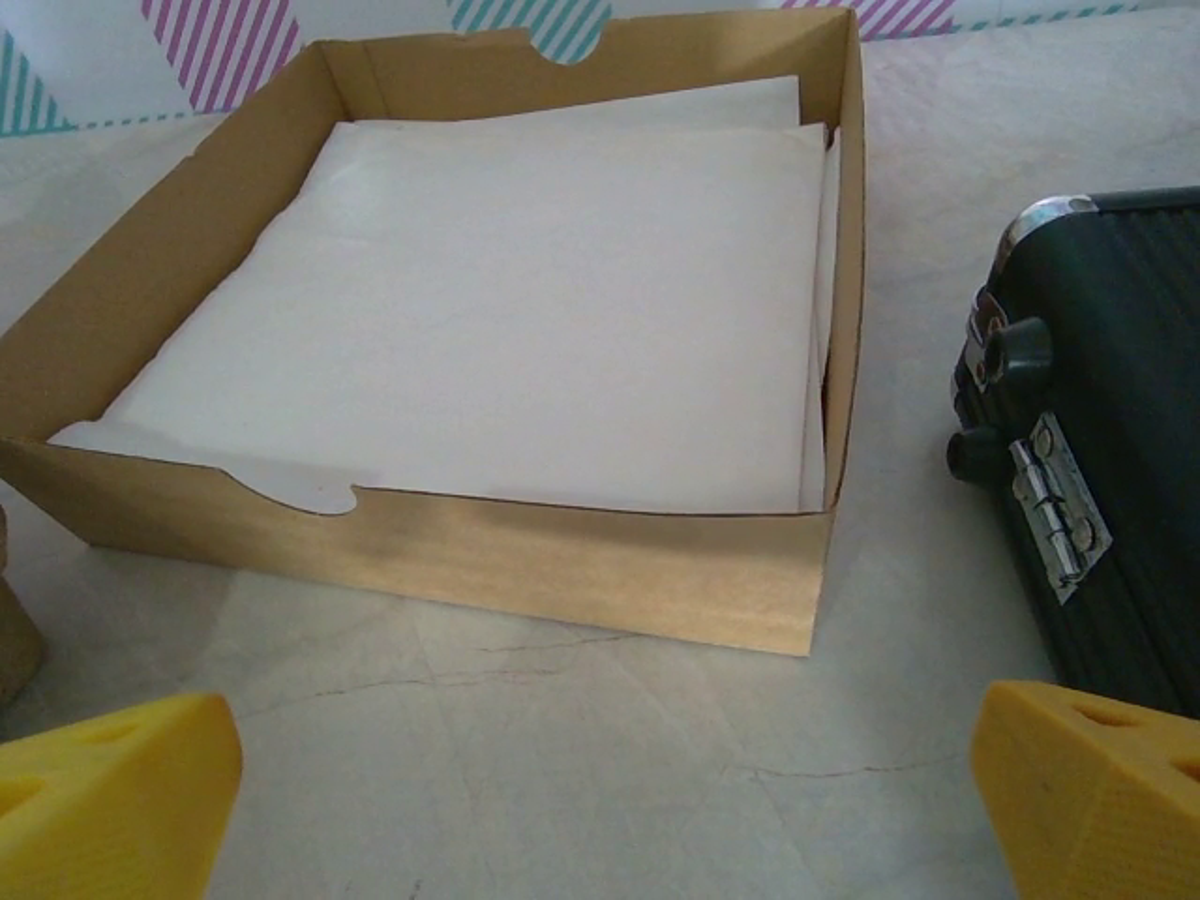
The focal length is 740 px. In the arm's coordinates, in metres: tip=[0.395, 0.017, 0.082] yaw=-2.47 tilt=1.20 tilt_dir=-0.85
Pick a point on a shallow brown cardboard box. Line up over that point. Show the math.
Shallow brown cardboard box: pixel (469, 544)
Where the gripper would land: (644, 867)
Error right in the image ≈ -0.031 m
Error up in the image ≈ 0.053 m
Image right, in the arm's axes = (cos(yaw), sin(yaw)) = (cos(-2.47), sin(-2.47)) = (-0.783, -0.622)
Image up, in the arm's axes = (-sin(yaw), cos(yaw)) = (0.622, -0.783)
Move = error right × image right + error up × image up = -0.031 × (-0.783, -0.622) + 0.053 × (0.622, -0.783) = (0.057, -0.022) m
Target = tip + move = (0.395, 0.017) + (0.057, -0.022) = (0.452, -0.005) m
Distance to move = √(0.057² + (-0.022)²) = 0.061 m
Lined up before the move (within 0.02 m)? 0.061 ≥ 0.02, so no
